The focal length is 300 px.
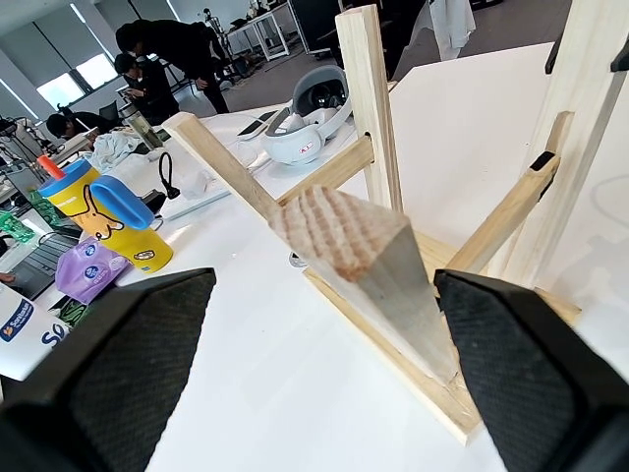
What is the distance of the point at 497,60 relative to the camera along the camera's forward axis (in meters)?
0.60

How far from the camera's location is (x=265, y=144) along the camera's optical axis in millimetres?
629

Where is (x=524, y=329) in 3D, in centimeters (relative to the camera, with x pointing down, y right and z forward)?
(1.4, 3.9, 5.8)

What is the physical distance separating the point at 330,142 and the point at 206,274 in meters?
0.62

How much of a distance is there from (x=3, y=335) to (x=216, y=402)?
24.9 cm

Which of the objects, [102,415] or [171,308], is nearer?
[102,415]

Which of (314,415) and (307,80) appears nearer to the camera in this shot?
(314,415)

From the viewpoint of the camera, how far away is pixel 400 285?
3.50 inches

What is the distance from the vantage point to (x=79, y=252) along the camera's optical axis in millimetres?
568

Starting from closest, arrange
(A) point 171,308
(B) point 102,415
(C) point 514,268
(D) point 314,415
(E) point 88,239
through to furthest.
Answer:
(B) point 102,415
(A) point 171,308
(C) point 514,268
(D) point 314,415
(E) point 88,239

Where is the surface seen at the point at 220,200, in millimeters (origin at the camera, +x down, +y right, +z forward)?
(-131, -230, 680)

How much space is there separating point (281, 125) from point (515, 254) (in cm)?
64.5

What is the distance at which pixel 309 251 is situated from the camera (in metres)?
0.08

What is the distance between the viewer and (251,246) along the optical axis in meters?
0.50

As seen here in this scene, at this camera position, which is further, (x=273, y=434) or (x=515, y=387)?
(x=273, y=434)

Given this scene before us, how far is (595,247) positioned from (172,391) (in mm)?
356

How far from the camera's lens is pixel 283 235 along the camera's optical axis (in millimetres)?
85

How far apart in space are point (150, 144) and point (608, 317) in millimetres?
1472

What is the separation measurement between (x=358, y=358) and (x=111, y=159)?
1637 millimetres

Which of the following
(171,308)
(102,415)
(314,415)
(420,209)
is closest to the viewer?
(102,415)

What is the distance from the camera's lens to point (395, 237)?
0.256ft

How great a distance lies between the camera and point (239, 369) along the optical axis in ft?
1.11

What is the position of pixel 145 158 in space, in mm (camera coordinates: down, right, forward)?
(-418, -741, 1263)
